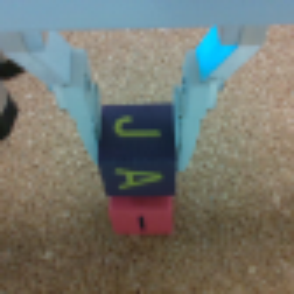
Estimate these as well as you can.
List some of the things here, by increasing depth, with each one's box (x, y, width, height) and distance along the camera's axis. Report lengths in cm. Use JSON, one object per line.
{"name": "red block", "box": [108, 196, 64, 38], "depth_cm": 19.7}
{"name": "black round object", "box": [0, 94, 18, 46], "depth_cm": 26.2}

